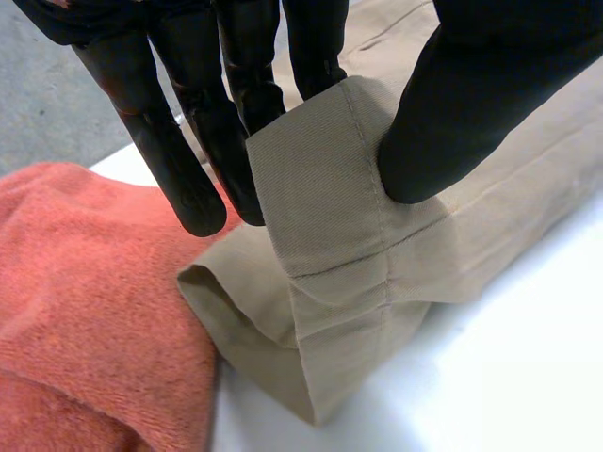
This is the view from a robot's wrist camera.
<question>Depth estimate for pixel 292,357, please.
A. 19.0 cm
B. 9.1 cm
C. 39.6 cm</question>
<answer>A. 19.0 cm</answer>
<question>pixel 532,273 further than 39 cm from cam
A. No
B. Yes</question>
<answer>A. No</answer>
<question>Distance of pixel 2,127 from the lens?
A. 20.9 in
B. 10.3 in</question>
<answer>A. 20.9 in</answer>
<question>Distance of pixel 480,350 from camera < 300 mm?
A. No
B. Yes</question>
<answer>B. Yes</answer>
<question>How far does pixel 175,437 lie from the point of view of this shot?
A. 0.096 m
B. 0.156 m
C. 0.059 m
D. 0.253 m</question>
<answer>B. 0.156 m</answer>
